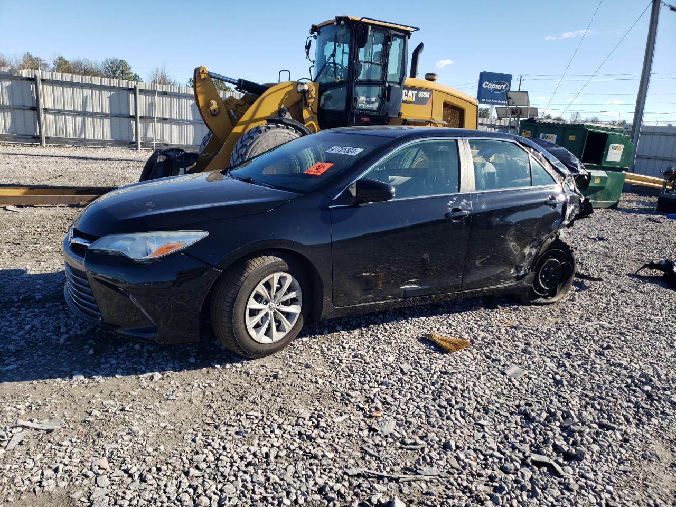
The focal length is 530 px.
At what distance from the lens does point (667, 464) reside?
2850mm

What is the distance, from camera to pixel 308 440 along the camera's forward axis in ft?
9.37

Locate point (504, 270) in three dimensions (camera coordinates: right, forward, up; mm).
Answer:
(1520, 4832, -157)

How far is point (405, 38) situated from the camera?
9.44 meters

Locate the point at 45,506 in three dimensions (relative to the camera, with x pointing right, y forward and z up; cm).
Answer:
(-126, 228, -109)

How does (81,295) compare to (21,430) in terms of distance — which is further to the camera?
(81,295)

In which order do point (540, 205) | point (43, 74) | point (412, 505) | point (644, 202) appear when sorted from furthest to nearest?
point (43, 74), point (644, 202), point (540, 205), point (412, 505)

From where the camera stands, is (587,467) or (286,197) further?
(286,197)

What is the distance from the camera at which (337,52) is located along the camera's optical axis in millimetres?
9180

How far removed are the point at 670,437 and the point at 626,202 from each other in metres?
13.7

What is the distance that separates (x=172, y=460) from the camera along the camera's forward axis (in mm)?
2623

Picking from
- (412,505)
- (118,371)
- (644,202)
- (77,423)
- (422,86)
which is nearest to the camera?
(412,505)

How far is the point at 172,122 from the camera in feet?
71.6

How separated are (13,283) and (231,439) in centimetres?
322

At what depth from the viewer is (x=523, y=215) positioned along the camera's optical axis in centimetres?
482

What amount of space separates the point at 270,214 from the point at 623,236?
7951mm

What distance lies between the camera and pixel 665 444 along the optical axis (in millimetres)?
3039

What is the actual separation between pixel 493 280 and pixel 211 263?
2.63 m

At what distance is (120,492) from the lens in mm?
2385

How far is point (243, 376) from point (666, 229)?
1015 centimetres

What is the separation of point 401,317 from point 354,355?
37.1 inches

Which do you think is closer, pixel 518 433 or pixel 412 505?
pixel 412 505

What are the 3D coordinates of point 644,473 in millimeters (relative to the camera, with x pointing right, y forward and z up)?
(1606, 2771, -1154)
